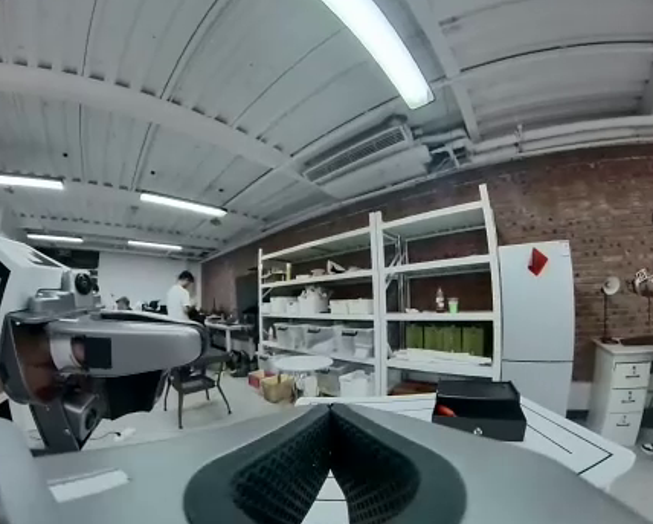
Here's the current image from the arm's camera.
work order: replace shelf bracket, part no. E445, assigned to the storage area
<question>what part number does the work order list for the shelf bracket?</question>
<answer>E445</answer>
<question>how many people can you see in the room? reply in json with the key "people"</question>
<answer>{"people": 1}</answer>
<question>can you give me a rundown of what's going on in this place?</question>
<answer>it looks like a workshop or lab with a brick wall, a white ceiling and long strip lights. white shelves full of bins and odds and ends stand along the wall, next to a tall white cabinet or fridge. dark gripper jaws are in the foreground by a white table, with a robot arm on the left and someone in a white top further back.</answer>
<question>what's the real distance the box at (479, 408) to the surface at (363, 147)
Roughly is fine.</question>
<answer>approx. 2.4 meters</answer>
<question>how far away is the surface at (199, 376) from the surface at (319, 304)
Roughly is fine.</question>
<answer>approx. 1.7 meters</answer>
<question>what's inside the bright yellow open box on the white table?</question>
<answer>the box is black, with something red or orange inside</answer>
